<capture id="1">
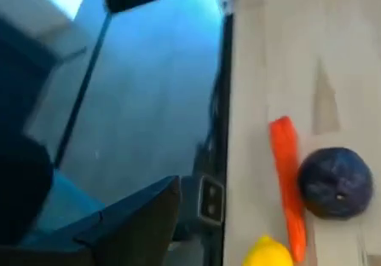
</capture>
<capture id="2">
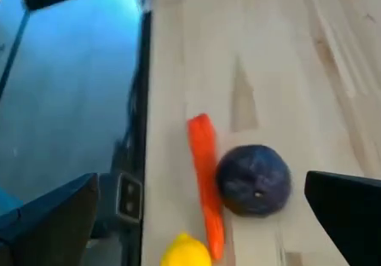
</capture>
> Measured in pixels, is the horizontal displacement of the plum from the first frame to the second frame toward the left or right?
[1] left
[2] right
1
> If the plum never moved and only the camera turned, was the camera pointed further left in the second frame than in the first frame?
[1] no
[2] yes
1
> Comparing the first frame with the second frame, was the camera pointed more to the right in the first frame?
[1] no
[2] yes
1
